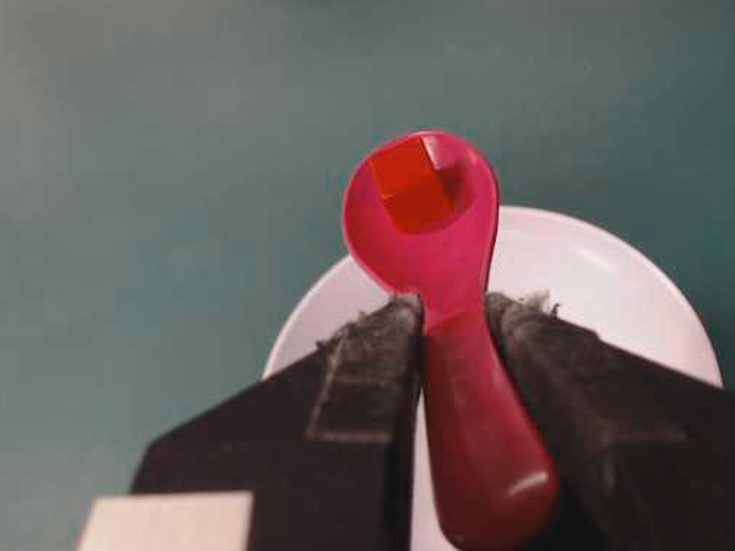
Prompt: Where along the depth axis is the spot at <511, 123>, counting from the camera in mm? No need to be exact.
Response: Roughly 451 millimetres.

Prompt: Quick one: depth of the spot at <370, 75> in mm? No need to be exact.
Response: About 490 millimetres from the camera.

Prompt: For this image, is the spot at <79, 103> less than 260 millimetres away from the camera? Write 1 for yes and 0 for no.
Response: 0

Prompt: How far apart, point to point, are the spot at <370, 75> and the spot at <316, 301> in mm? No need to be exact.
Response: I'd say 178 millimetres.

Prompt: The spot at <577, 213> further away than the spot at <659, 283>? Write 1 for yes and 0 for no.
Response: 1

